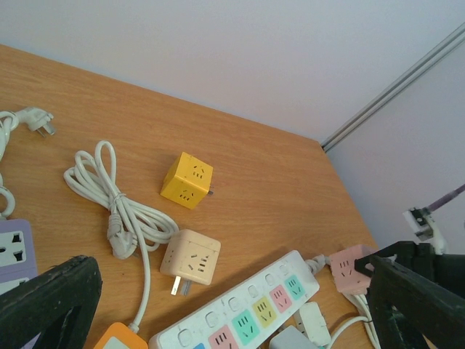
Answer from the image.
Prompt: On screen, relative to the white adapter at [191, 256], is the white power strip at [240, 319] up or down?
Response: down

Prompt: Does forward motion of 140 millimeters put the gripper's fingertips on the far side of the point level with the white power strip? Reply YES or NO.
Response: NO

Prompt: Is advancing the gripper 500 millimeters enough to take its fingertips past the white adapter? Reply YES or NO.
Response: YES

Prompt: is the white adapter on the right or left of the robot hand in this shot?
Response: left

